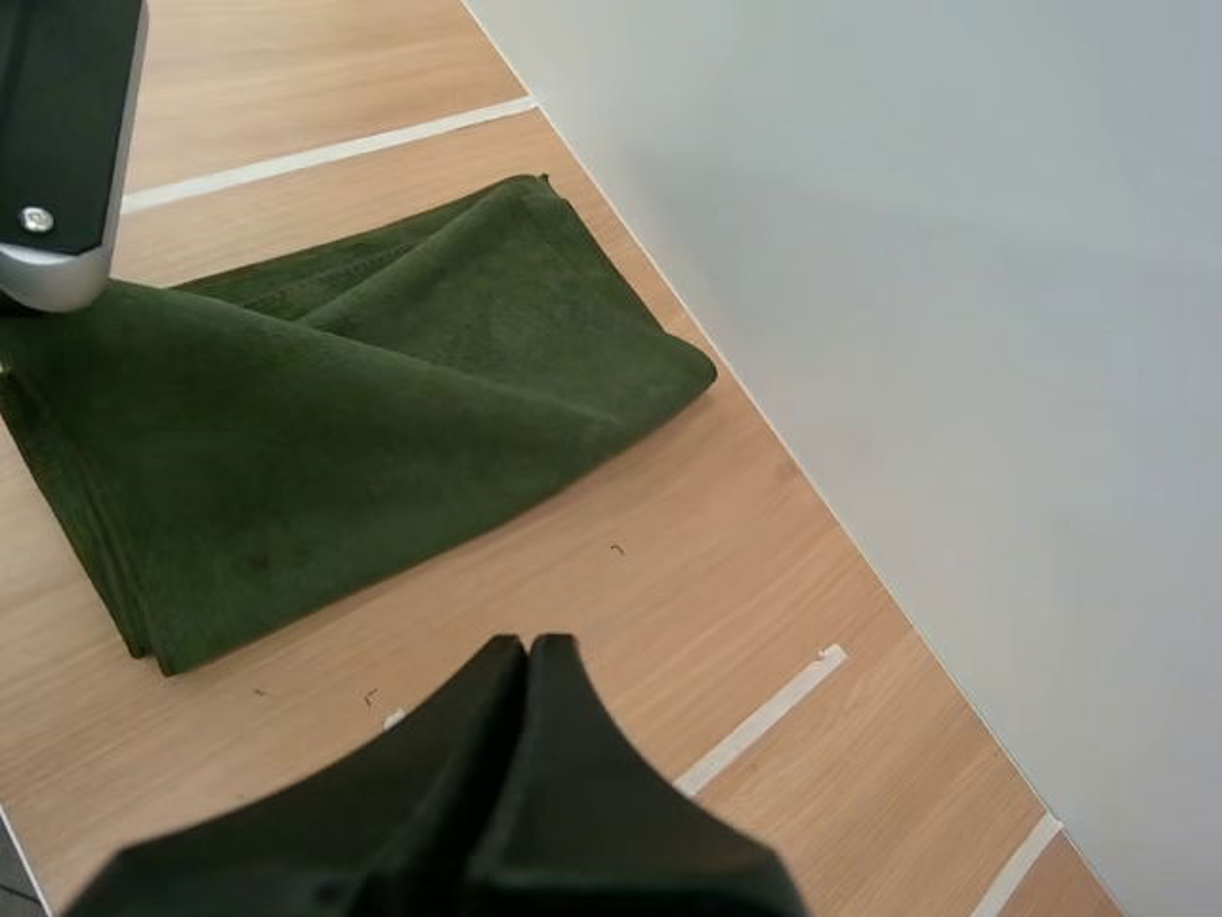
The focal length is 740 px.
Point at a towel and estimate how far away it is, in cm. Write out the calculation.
Location: (325, 419)
Edges: (53, 514), (605, 256)
Span in the image = sqrt((605 - 53)^2 + (514 - 256)^2) = 609 px
True span ≈ 34.6 cm
Depth = focal length * true span / span in the image = 740 * 34.6 / 609 = 42.0 cm
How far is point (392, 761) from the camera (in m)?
0.072
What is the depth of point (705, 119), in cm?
43.6
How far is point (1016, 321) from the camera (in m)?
0.340
